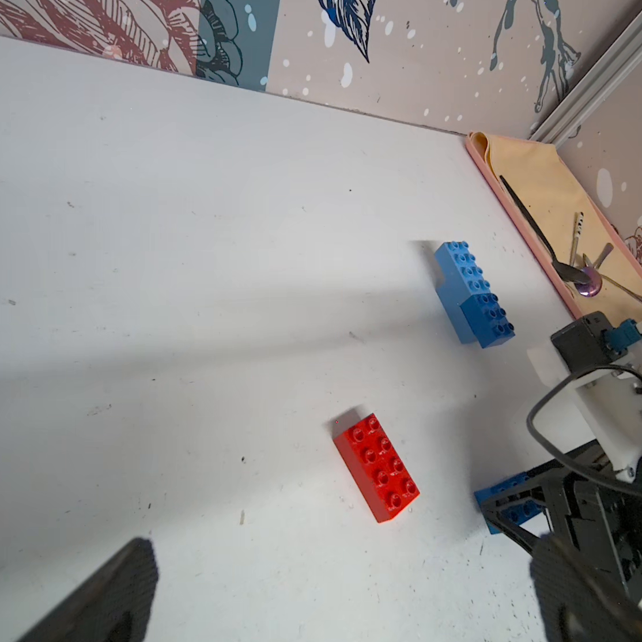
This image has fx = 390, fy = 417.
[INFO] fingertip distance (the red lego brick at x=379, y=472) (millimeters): 186
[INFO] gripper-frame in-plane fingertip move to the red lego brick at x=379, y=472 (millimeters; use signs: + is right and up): (27, -119)
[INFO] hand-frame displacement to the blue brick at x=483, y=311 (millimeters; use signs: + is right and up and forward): (141, -69, 289)
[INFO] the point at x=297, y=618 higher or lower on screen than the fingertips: lower
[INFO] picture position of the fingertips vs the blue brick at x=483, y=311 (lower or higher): lower
